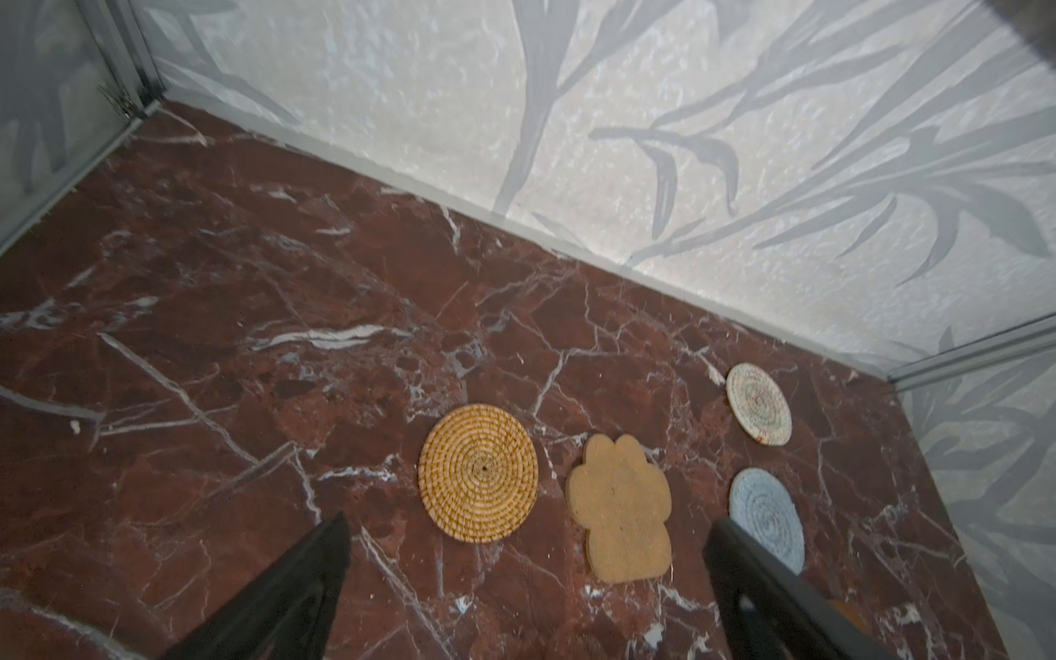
[request] What's the distance to the paw-shaped coaster near x=617, y=491 from the camera position?
[reply] around 360 mm
[request] Planning a pinch grasp on the spiral coaster near x=478, y=466: how wide is it?
[reply] around 105 mm
[request] So how far away from us is the spiral coaster near x=478, y=466 in this picture?
[reply] around 322 mm
